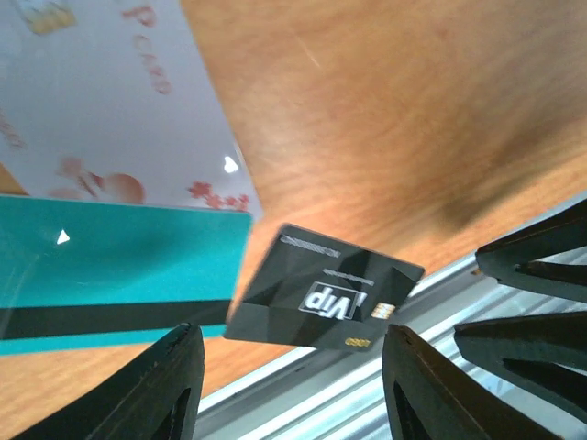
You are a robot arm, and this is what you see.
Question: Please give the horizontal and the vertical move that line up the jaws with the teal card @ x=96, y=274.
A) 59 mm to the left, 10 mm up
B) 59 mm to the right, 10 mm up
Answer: A

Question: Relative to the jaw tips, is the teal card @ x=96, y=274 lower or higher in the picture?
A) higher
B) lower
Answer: A

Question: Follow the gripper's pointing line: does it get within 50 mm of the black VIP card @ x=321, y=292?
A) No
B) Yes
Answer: B

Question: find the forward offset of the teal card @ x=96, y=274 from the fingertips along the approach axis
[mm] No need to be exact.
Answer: 17 mm

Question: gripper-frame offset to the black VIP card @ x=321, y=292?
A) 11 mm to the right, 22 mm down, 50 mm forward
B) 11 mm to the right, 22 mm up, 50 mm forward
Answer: A

